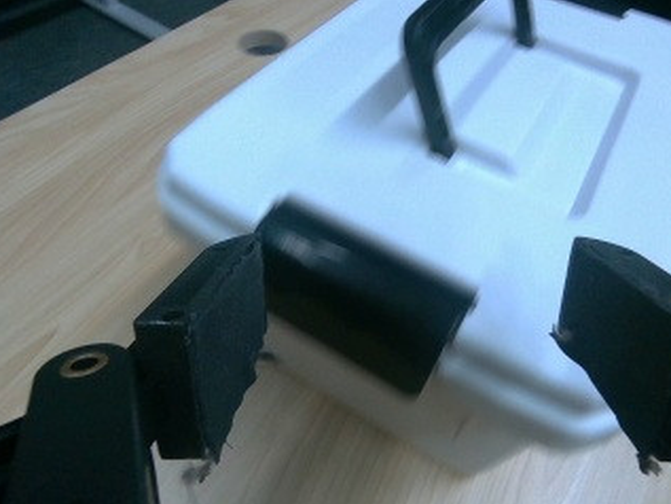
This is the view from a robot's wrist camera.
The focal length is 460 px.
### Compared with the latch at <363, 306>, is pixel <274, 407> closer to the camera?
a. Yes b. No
b

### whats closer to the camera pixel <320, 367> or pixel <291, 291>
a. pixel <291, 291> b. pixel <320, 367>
a

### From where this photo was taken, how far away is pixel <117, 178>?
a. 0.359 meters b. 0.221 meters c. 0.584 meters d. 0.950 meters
a

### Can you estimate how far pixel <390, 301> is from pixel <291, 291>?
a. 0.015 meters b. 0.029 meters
b

